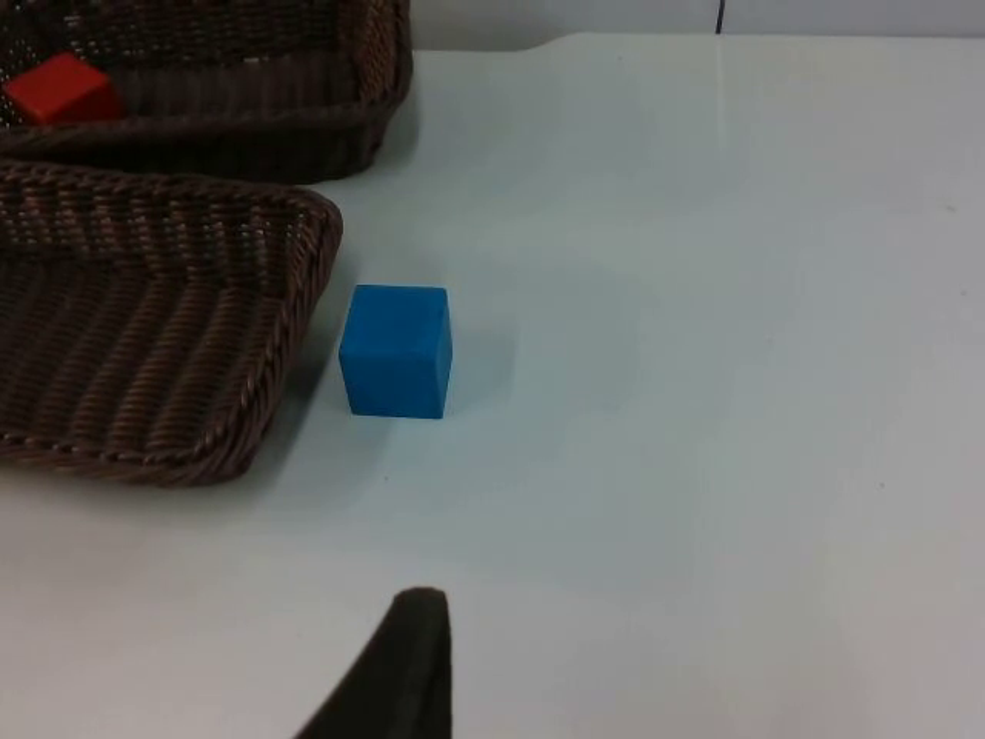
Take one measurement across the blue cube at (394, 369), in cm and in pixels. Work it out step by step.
True span ≈ 6.8 cm
Opposite edges: (393, 417), (398, 287)
Apparent span = √((398 − 393)² + (417 − 287)²) = 130 px
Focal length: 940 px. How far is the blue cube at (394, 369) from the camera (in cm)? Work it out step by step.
Depth = focal length × true span / apparent span = 940 × 6.8 / 130 = 49.2 cm
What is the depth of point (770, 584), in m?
0.42
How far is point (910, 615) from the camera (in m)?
0.41
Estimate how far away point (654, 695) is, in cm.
39.6
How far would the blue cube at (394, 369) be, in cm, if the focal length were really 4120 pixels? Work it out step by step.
Depth = focal length × true span / apparent span = 4120 × 6.8 / 130 = 215.5 cm
